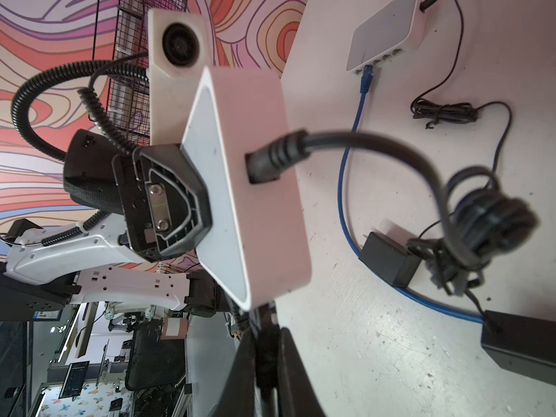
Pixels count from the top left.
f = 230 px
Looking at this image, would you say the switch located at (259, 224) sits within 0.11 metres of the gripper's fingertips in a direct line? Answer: yes
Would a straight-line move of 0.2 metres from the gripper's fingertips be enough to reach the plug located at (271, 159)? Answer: yes
